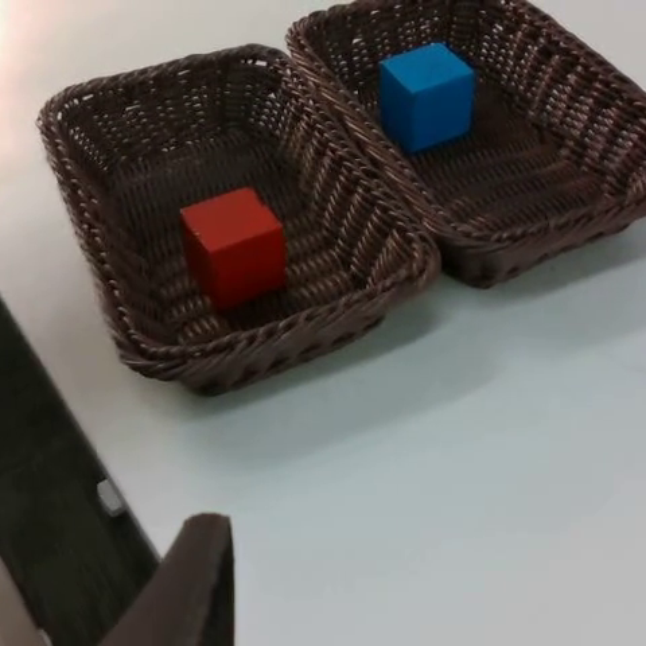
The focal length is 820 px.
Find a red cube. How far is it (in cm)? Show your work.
Location: (232, 232)
Opposite edges: (218, 197), (252, 298)
Apparent span = sqrt((252 - 218)^2 + (298 - 197)^2) = 107 px
Physical span: about 6.7 cm
Depth = focal length * physical span / apparent span = 820 * 6.7 / 107 = 51.3 cm
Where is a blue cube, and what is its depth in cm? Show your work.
Location: (425, 84)
Opposite edges: (411, 50), (442, 142)
Apparent span = sqrt((442 - 411)^2 + (142 - 50)^2) = 97 px
Physical span: about 7.0 cm
Depth = focal length * physical span / apparent span = 820 * 7.0 / 97 = 59.2 cm
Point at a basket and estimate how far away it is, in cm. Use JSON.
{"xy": [569, 155], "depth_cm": 60.0}
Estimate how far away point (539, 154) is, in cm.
60.6
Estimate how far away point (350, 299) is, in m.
0.452
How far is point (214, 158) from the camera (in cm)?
62.7
